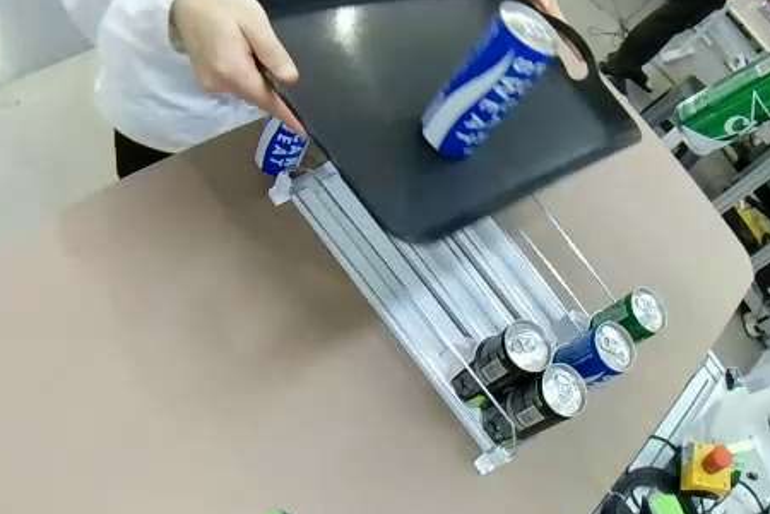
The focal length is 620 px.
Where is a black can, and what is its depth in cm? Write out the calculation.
Position in the image: (543, 403)
Edge pixels: (522, 385), (548, 427)
Size in the image = sqrt((548 - 522)^2 + (427 - 385)^2) = 49 px
Physical size ≈ 4.7 cm
Distance = focal length * physical size / size in the image = 620 * 4.7 / 49 = 59.5 cm
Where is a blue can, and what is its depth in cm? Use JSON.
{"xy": [503, 65], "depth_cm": 46.6}
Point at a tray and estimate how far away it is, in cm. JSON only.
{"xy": [375, 38], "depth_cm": 57.7}
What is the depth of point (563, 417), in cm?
55.3
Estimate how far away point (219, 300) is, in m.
0.58
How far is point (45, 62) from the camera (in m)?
1.52
